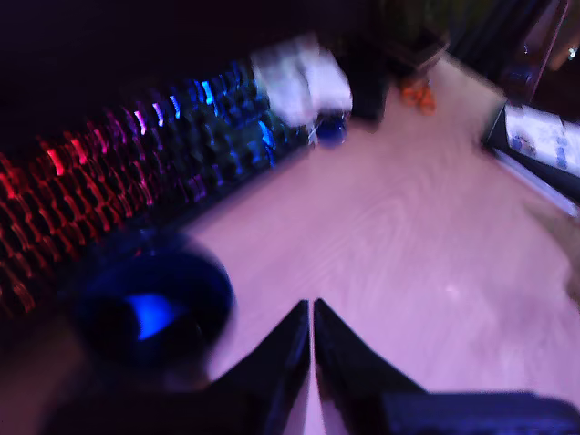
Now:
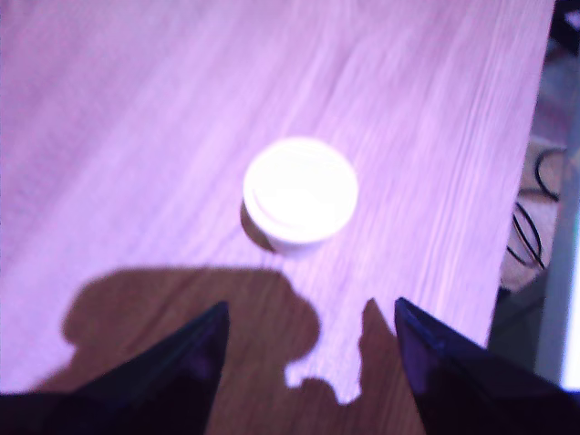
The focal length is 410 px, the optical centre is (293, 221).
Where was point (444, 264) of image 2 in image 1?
out of view
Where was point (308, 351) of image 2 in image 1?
out of view
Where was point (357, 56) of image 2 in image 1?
out of view
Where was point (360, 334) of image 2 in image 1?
out of view
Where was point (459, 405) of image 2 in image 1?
on the gripper
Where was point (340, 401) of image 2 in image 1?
out of view
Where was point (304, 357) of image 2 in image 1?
out of view
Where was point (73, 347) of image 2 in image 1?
out of view
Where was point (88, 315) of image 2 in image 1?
out of view
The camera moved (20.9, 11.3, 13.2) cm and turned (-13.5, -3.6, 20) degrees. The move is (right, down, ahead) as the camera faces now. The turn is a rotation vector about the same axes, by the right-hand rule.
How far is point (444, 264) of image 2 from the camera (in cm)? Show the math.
Same point in image 1: out of view, so can't triangulate
Depth: about 16.5 cm
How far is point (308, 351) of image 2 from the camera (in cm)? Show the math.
Same point in image 1: out of view, so can't triangulate
Depth: about 15.0 cm
